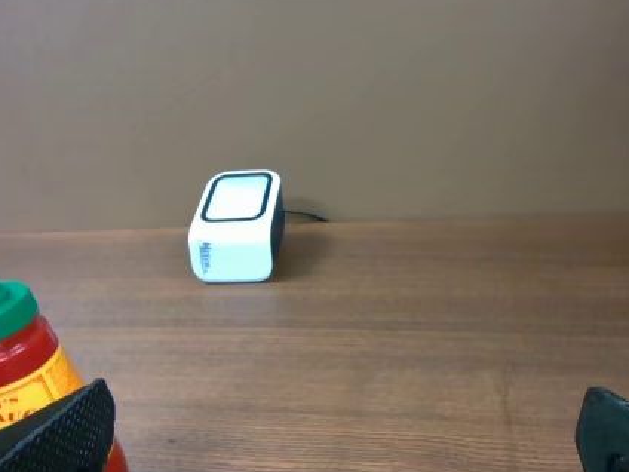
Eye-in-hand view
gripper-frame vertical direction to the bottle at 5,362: Down
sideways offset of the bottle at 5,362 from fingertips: Left: 15 cm
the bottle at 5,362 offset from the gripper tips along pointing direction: 10 cm
